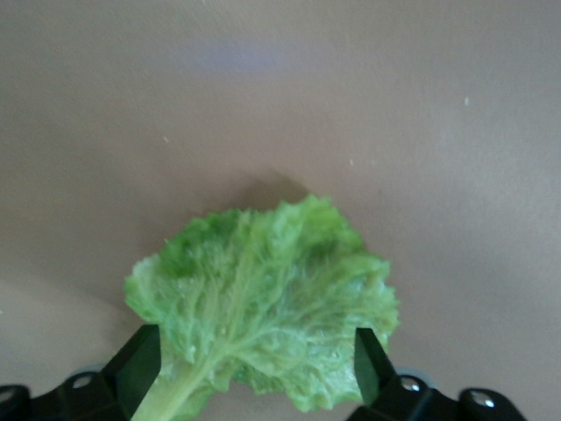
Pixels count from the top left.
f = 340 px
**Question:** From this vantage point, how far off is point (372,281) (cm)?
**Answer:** 14.8 cm.

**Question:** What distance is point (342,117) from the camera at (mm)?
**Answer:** 139 mm.

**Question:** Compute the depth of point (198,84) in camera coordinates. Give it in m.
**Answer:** 0.136 m.

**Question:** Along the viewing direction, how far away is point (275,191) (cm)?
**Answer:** 15.0 cm.

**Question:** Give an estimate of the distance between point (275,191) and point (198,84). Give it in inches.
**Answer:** 2.1 in.

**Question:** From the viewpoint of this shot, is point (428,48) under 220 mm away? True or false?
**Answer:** True.

